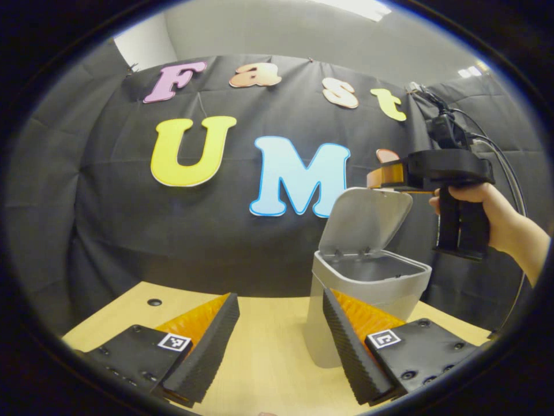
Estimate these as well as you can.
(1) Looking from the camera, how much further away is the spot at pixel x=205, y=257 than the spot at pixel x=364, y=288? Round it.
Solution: 16 inches
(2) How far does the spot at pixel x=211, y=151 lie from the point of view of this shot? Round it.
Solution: 26 inches
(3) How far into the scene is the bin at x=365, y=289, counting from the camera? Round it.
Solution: 9 inches
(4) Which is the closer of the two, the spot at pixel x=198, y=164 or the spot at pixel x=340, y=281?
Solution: The spot at pixel x=340, y=281
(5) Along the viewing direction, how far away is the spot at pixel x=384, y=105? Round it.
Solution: 31 inches
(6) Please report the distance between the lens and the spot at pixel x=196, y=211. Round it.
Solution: 25 inches
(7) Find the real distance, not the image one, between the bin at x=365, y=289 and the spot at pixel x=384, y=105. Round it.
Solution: 44 inches
